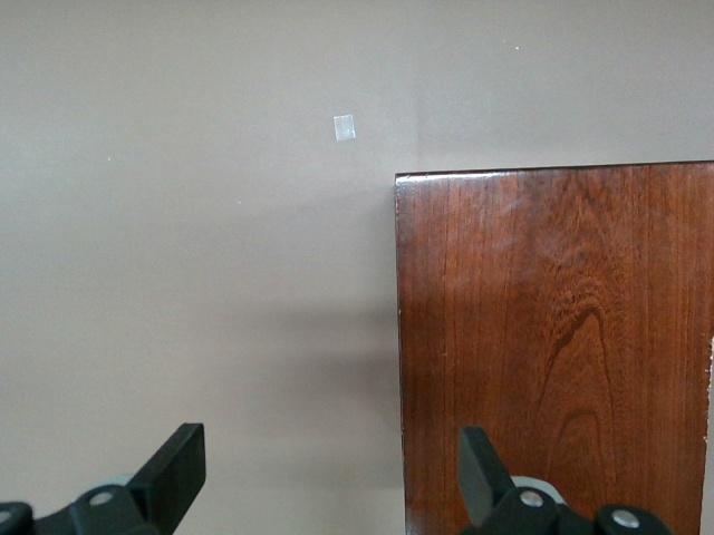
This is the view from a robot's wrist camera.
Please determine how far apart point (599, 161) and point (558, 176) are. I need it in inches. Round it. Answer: 10 in
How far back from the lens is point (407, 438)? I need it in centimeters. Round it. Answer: 37 cm
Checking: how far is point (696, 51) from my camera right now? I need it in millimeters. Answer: 505 mm
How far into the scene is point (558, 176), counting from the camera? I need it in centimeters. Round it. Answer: 34 cm
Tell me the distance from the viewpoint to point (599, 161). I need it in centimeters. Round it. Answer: 53 cm
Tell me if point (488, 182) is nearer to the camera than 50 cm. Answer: Yep
